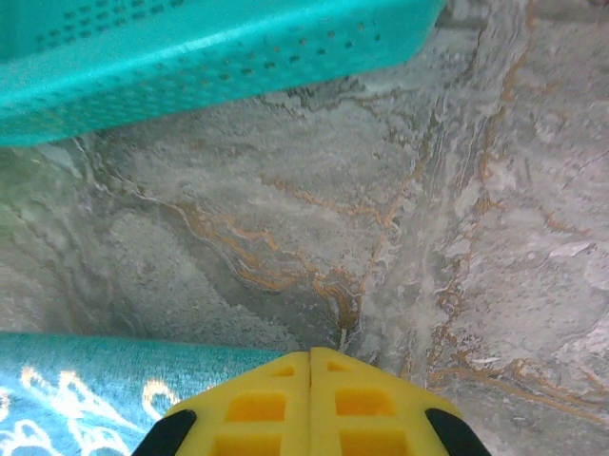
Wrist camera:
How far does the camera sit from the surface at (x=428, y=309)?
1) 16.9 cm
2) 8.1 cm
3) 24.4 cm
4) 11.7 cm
1

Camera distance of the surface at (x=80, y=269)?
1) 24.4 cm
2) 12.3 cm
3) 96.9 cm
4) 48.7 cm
1

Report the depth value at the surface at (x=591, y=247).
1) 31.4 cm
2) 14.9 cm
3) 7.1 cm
2

